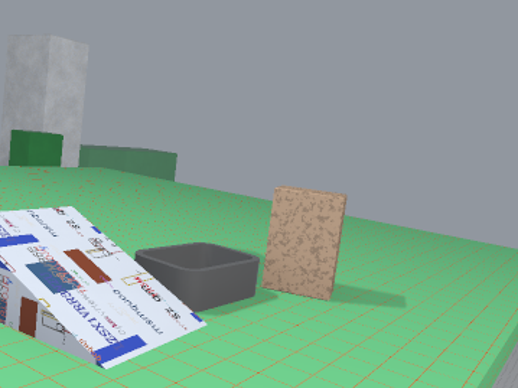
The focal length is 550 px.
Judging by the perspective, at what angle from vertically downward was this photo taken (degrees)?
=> 84°
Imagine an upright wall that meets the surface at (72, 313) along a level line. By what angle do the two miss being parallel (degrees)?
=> 67°
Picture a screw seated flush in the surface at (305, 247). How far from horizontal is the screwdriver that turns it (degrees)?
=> 0°
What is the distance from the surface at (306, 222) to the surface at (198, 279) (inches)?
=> 5.0 inches
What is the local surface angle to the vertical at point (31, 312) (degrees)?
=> 0°
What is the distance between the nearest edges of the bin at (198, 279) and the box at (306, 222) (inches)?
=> 0.7 inches
